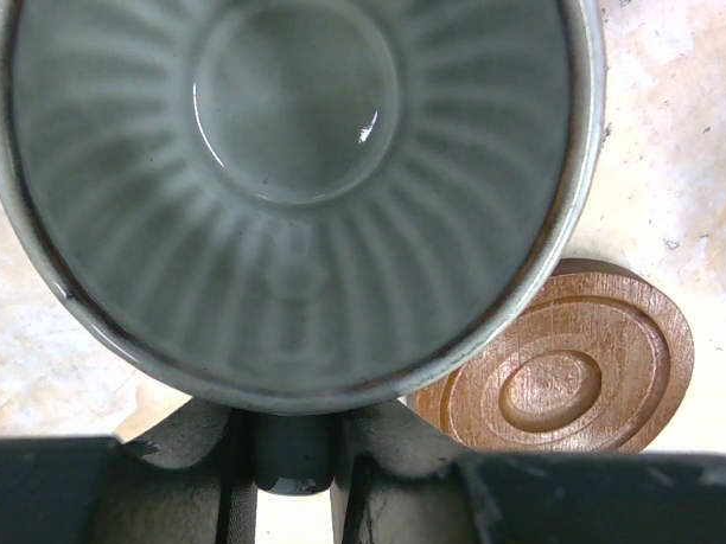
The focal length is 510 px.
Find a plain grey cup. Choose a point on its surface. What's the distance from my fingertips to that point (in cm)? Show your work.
Where the fingertips would meet: pixel (295, 351), depth ~ 14.9 cm
Plain grey cup: pixel (292, 168), depth ~ 12.2 cm
Forward = object depth - fingertip depth = 12.2 - 14.9 = -2.7 cm
Right of the fingertips ~ -0.1 cm
Down from the fingertips ~ -4.7 cm
Distance = sqrt(forward**2 + right**2 + down**2) = sqrt((-2.7)**2 + (-0.1)**2 + (-4.7)**2) = 5.4 cm
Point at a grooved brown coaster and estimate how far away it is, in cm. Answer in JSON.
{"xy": [571, 385], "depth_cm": 20.1}
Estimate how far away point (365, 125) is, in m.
0.120
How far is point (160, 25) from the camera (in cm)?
10.5
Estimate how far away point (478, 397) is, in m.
0.197
